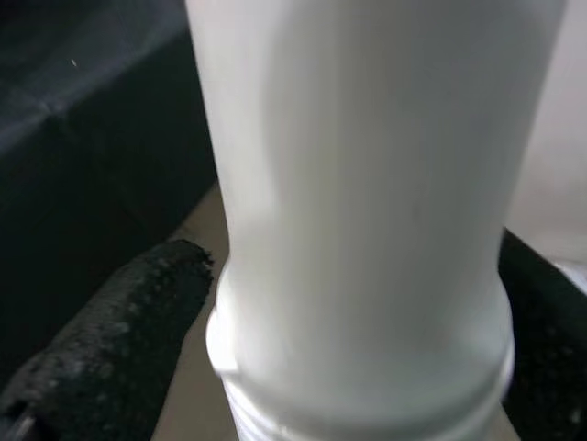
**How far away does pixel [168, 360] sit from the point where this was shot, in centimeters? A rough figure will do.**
7 centimeters.

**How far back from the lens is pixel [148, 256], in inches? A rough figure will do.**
3 inches.

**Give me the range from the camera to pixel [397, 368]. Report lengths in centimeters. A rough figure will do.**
6 centimeters.

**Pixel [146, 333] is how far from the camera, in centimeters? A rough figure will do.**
7 centimeters.

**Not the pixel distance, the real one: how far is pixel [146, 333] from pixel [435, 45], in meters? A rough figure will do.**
0.06 meters.

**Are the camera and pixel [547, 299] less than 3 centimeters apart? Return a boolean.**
False

